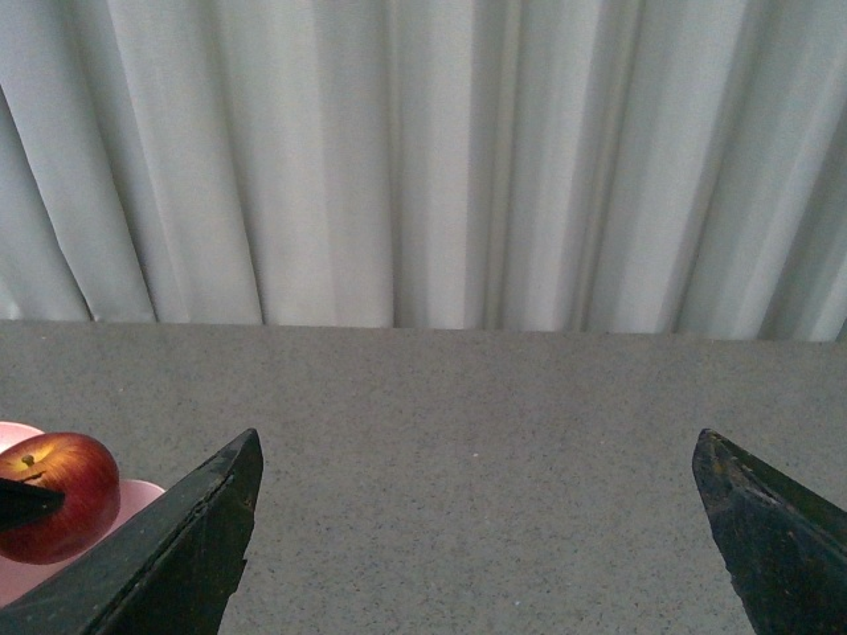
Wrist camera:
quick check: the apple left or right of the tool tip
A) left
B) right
A
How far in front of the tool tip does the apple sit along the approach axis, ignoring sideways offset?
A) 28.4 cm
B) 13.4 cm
B
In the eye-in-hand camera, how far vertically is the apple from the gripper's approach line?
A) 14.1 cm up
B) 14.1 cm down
B
